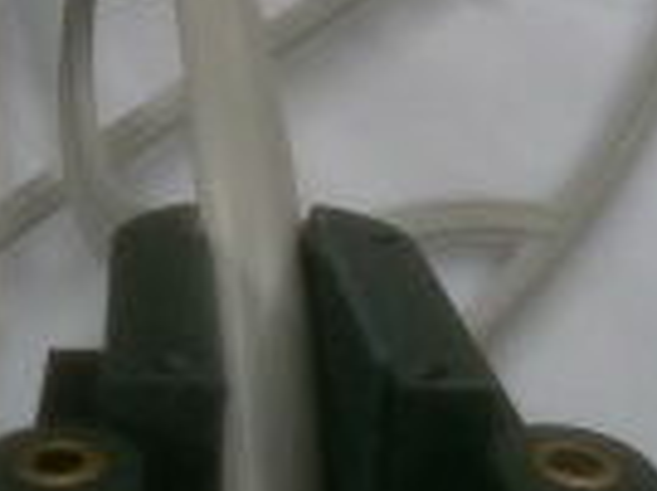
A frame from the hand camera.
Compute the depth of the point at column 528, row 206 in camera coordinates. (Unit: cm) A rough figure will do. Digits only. 26
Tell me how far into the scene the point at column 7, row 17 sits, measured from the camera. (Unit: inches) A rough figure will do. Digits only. 12
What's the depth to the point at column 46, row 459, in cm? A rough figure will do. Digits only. 7
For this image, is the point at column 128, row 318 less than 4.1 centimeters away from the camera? no
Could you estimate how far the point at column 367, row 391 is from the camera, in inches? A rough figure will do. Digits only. 3
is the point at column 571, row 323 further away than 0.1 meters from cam yes
